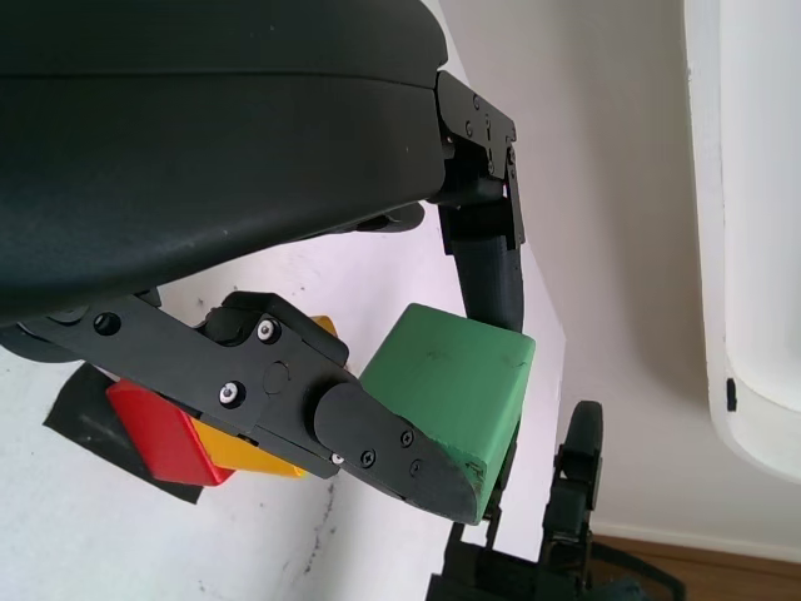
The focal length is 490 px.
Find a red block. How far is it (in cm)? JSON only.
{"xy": [159, 428], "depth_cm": 20.6}
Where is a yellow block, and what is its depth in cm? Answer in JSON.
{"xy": [232, 453], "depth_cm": 19.5}
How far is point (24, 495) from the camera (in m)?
0.183
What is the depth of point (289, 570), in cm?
30.3
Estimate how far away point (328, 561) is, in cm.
33.6
